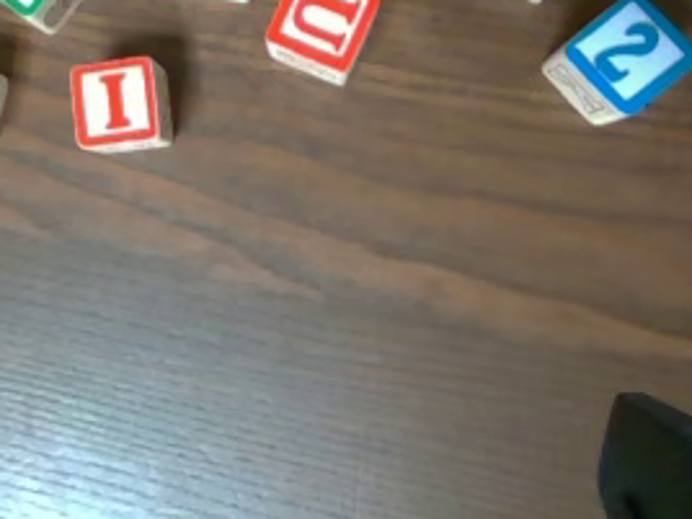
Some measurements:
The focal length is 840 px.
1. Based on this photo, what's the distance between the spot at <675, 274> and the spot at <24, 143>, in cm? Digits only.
23.9
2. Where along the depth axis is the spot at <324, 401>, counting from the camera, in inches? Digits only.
12.5
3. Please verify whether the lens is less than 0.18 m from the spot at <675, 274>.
No.
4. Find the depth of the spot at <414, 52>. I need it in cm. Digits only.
31.3
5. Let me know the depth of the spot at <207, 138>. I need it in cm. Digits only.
31.1
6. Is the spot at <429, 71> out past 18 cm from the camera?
Yes.
